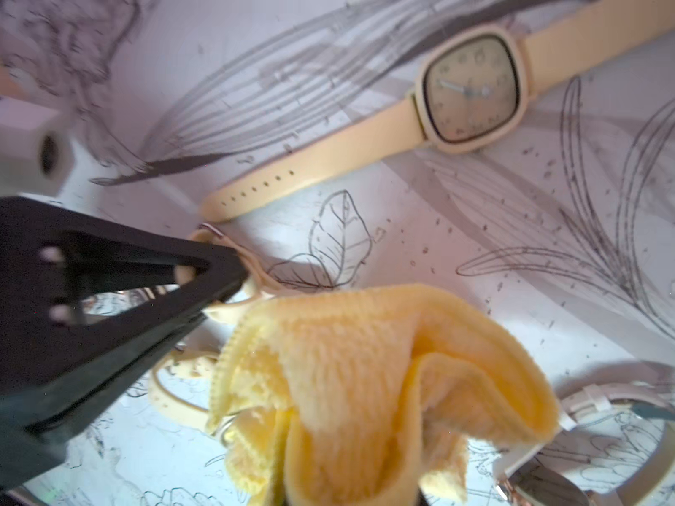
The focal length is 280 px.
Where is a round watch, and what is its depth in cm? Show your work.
Position in the image: (482, 74)
Opposite edges: (433, 51), (487, 143)
Size in the image = sqrt((487 - 433)^2 + (143 - 51)^2) = 107 px
Real size: about 3.4 cm
Depth = focal length * real size / size in the image = 280 * 3.4 / 107 = 8.9 cm
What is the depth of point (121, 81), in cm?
14.2
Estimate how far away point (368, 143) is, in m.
0.113
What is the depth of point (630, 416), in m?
0.112
